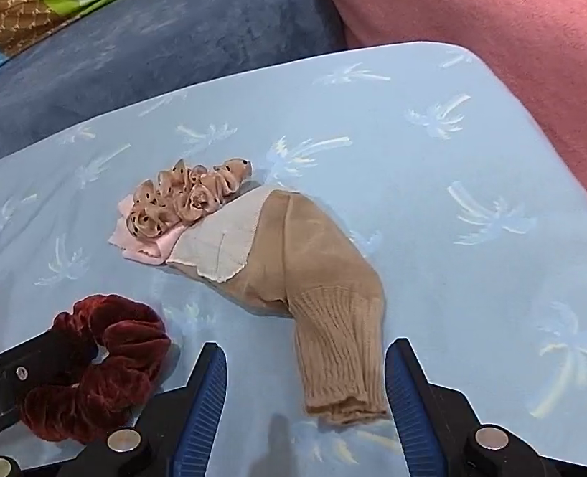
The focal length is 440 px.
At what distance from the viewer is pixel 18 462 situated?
171 millimetres

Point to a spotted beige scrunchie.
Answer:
[187,189]

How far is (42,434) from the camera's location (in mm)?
162

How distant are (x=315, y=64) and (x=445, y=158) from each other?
162 millimetres

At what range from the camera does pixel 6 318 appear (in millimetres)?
239

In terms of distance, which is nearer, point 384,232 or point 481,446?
point 481,446

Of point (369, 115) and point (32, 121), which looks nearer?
point (369, 115)

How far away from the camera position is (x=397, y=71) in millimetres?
316

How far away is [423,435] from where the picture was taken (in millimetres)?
85

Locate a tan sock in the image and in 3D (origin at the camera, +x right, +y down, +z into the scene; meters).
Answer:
[302,261], at (0.004, 0.009, 0.181)

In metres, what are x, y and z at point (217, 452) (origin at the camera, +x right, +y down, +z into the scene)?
(-0.031, 0.085, 0.161)

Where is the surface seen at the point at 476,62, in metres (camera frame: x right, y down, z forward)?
(0.143, -0.139, 0.310)

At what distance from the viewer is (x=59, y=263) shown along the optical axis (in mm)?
260

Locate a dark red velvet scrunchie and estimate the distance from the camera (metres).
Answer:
[108, 361], 0.172 metres

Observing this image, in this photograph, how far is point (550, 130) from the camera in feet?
1.117

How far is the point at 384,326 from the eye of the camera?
0.183m

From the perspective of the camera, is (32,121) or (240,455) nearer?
(240,455)

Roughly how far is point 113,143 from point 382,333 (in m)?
0.272

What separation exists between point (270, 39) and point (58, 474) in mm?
633

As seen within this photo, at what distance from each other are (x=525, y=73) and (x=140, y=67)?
1.522ft
